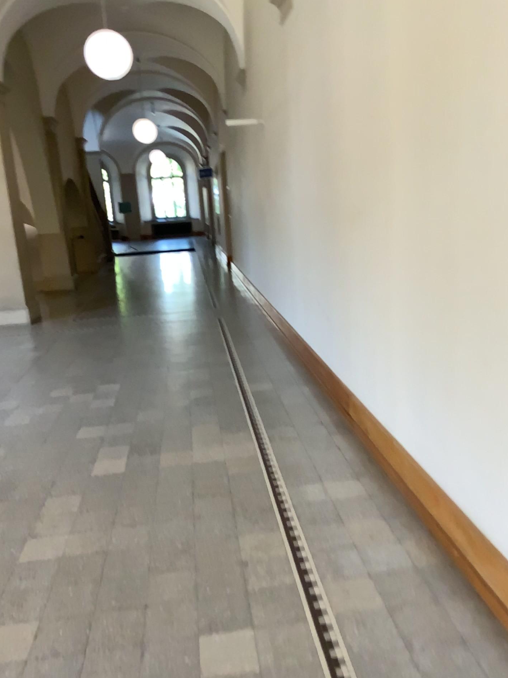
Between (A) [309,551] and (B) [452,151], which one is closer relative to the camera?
(B) [452,151]

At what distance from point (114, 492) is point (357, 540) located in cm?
134

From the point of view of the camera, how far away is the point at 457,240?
2.15 m

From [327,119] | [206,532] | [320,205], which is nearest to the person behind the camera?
[206,532]

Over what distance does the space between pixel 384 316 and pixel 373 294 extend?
0.62 feet

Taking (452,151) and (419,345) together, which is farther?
(419,345)

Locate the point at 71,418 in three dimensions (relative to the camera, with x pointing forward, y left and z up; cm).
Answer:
(421, 134, -59)

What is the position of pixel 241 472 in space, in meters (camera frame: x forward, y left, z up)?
(3.23, 0.07, -0.75)

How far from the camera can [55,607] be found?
88.2 inches

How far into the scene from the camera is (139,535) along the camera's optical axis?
106 inches

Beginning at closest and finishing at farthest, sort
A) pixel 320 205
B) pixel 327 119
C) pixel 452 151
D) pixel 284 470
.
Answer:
pixel 452 151 < pixel 284 470 < pixel 327 119 < pixel 320 205

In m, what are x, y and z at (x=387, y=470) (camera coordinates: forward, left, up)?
(3.07, -0.71, -0.70)

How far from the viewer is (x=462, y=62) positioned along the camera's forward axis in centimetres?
198

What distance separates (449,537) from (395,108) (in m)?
1.89

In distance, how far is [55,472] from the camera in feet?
11.0

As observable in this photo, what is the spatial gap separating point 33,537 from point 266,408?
1871 millimetres

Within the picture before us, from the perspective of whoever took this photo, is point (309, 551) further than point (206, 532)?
No

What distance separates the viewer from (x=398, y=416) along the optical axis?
2996mm

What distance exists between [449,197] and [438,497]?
1.29 meters

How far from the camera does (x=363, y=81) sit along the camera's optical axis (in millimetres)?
2996

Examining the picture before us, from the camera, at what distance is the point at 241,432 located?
377 cm

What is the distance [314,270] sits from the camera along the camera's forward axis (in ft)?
14.8

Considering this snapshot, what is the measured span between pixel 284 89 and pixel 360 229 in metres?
2.14
